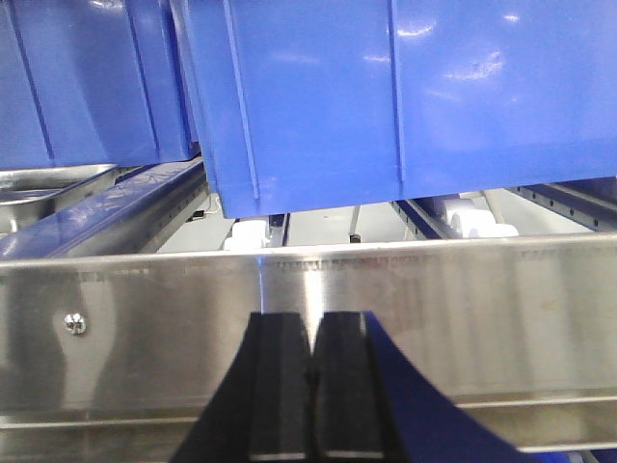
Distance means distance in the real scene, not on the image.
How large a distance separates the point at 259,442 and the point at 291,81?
256mm

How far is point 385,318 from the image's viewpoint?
210mm

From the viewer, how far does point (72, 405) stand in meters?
0.216

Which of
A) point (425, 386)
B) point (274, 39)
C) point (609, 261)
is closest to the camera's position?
point (425, 386)

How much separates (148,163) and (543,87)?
1.264ft

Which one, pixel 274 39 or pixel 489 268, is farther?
pixel 274 39

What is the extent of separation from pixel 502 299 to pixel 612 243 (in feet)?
0.158

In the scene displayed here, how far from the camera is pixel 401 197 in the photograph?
330mm

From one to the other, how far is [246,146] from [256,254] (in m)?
0.117

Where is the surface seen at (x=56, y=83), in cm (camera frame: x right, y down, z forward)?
(-24.8, -13.1, 47.5)

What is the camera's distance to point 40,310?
0.206 m

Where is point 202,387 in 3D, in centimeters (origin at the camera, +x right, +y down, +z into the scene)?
(-4.6, 7.6, 21.1)

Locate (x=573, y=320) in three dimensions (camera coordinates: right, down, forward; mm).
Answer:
(116, 46, 210)

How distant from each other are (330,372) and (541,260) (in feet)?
0.508

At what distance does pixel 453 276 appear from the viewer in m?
0.213

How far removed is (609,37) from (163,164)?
41.1cm

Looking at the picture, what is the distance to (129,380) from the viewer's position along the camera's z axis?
0.693ft

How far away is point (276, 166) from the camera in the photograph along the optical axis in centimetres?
32.2

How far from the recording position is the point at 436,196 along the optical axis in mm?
367

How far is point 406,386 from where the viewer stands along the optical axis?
86 mm

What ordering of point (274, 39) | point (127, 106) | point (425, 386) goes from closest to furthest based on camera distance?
point (425, 386) → point (274, 39) → point (127, 106)

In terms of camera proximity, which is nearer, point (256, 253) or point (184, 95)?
point (256, 253)

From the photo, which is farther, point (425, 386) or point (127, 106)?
point (127, 106)
